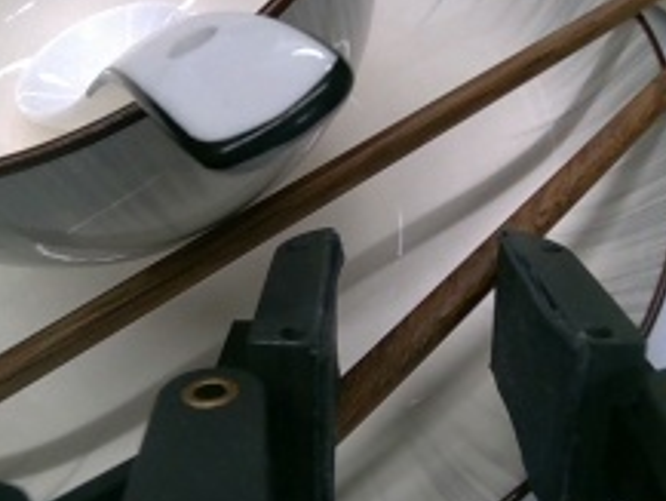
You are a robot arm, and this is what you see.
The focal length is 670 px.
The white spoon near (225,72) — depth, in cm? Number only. 6.6
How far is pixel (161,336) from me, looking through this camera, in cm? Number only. 14.7
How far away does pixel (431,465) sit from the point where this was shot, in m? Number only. 0.116
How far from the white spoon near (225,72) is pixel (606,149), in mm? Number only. 83
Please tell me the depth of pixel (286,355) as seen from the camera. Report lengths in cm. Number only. 7.2
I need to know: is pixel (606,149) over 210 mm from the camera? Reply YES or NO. NO.
